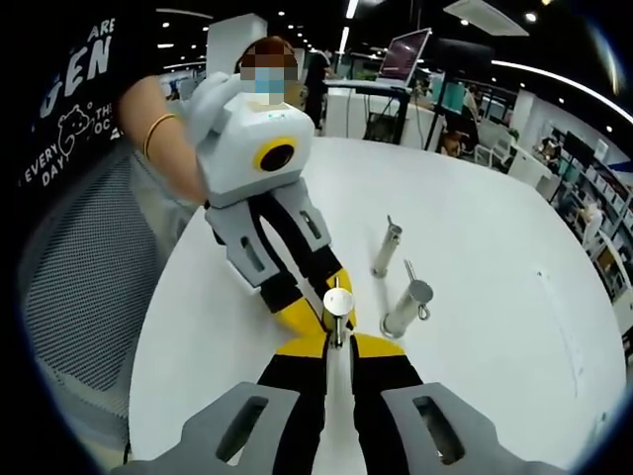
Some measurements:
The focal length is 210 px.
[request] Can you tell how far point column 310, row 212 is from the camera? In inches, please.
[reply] 6.5 inches
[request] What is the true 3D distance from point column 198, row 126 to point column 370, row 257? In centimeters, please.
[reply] 21.0 centimeters
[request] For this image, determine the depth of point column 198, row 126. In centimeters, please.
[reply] 8.6 centimeters
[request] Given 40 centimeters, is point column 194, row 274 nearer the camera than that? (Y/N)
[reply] Y
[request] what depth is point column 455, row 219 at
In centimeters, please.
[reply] 31.0 centimeters
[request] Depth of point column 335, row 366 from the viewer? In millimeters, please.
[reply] 149 millimeters
